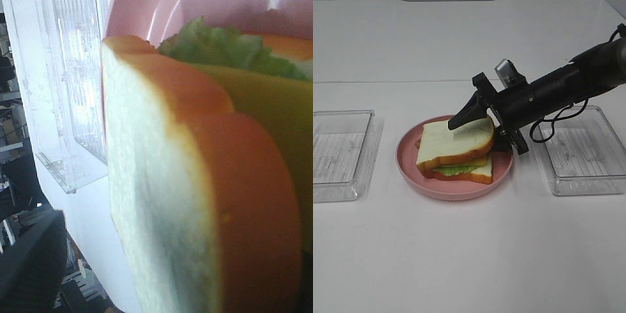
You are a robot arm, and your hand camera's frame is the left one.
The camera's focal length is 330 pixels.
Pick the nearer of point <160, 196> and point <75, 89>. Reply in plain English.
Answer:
It looks like point <160, 196> is nearer.
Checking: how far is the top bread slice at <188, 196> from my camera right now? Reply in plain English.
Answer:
The camera is 6.9 cm from the top bread slice at <188, 196>.
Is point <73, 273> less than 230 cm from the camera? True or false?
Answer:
True.
